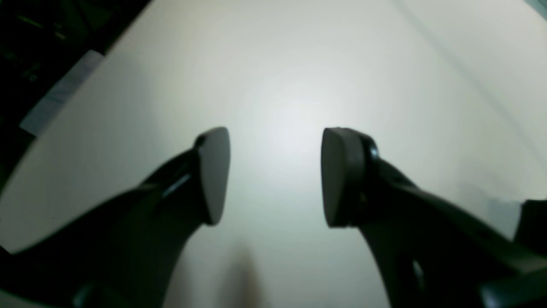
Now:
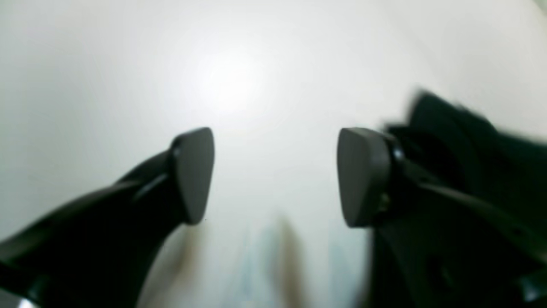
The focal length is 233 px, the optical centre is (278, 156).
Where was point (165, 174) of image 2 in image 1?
on the gripper
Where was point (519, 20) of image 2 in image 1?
out of view
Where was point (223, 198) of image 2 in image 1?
[358, 256]
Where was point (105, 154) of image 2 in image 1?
[281, 212]
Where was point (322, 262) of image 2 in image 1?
out of view
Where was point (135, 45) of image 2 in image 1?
[301, 137]
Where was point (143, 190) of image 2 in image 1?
on the gripper
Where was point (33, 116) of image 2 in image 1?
[241, 182]
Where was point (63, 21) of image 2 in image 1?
[259, 120]
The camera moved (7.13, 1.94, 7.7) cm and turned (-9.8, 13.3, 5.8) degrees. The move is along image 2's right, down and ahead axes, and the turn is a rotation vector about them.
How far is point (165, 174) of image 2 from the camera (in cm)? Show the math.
Match in image 1: it moves with the camera, so can't triangulate
Depth by eye ≈ 7.3 cm
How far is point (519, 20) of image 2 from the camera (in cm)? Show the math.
Match in image 1: out of view, so can't triangulate
Depth by eye ≈ 31.7 cm
